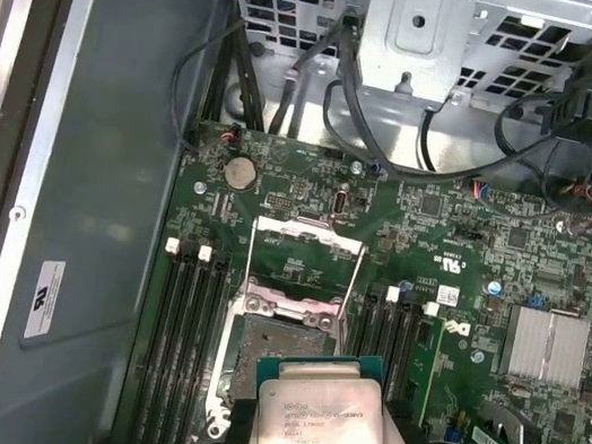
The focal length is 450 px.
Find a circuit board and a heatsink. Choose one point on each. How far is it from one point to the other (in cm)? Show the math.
Circuit board: pixel (472, 266), depth ≈ 28.2 cm
Heatsink: pixel (545, 346), depth ≈ 26.8 cm
Difference in the image plane ≈ 6.1 cm
Depth difference = 28.2 − 26.8 = 1.4 cm
Distance = √(difference in the image plane² + depth difference²) = √(6.1² + 1.4²) = 6.3 cm
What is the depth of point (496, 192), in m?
0.285
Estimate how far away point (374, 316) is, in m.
0.277
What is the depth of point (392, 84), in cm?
20.7
